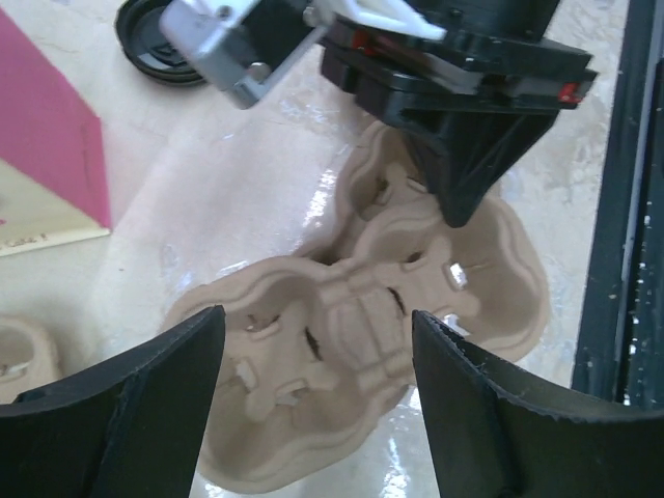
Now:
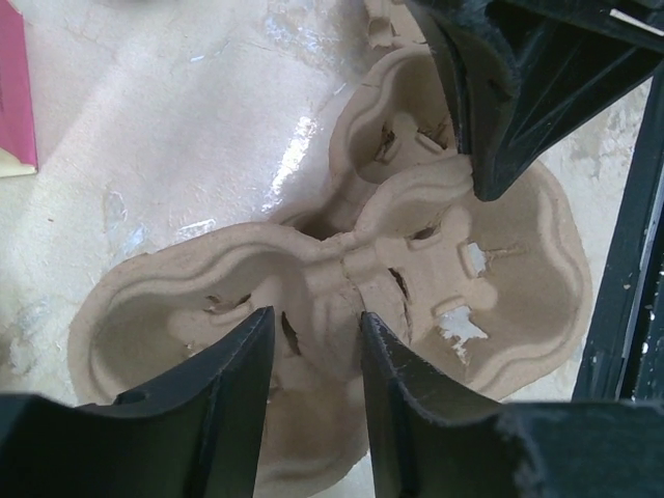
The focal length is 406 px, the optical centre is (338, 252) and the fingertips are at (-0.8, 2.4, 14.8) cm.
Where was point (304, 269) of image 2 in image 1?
[318, 287]
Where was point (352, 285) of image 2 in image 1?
[355, 297]
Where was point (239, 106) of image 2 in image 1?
[263, 170]
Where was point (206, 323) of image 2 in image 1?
[247, 339]
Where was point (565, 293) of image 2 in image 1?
[527, 294]
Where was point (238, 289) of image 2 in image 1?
[270, 310]
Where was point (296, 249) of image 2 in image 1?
[311, 272]
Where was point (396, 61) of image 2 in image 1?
[381, 127]
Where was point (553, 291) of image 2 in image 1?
[518, 294]
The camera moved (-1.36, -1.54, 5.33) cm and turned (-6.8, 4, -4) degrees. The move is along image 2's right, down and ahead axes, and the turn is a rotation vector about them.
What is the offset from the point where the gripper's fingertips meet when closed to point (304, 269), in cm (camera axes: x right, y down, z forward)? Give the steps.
Same point in image 1: (318, 287)
Lens distortion: small
Corrected for the turn = (318, 287) rotated by (6.8, -4, 4) degrees = (289, 236)
Shift in y = 236 - 269 = -33 px
Pixels from centre = 236 - 252 = -16 px
Depth = (focal length * move down - pixels from centre * move ahead) / shift = (406 * (-1.54) - (-16) * 5.33) / (-33) = (-625.24 - (-85.28)) / (-33) = -539.96 / (-33) = 16.4 cm
Right of the camera = (x - centre x) * depth / focal length = (304 - 338) * 16.4 / 406 = -1.4 cm
Down from the camera = (y - centre y) * depth / focal length = (269 - 252) * 16.4 / 406 = 0.7 cm
From the fingertips = (right, down, depth) - fingertips = (-1.4, 0.7, 16.4) - (-0.8, 2.4, 14.8) = (-0.6, -1.7, 1.6) cm
Between the fingers? no
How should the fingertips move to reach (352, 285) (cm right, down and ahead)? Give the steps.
Same point in image 1: (355, 297)
Lens distortion: small
Corrected for the turn = (355, 297) rotated by (6.8, -4, 4) degrees = (325, 249)
Shift in y = 249 - 285 = -36 px
Pixels from centre = 249 - 252 = -3 px
Depth = (focal length * move down - pixels from centre * move ahead) / shift = (406 * (-1.54) - (-3) * 5.33) / (-36) = (-625.24 - (-15.99)) / (-36) = -609.25 / (-36) = 16.9 cm
Right of the camera = (x - centre x) * depth / focal length = (352 - 338) * 16.9 / 406 = 0.6 cm
Down from the camera = (y - centre y) * depth / focal length = (285 - 252) * 16.9 / 406 = 1.4 cm
From the fingertips = (right, down, depth) - fingertips = (0.6, 1.4, 16.9) - (-0.8, 2.4, 14.8) = (1.4, -1.0, 2.1) cm
Between the fingers? no
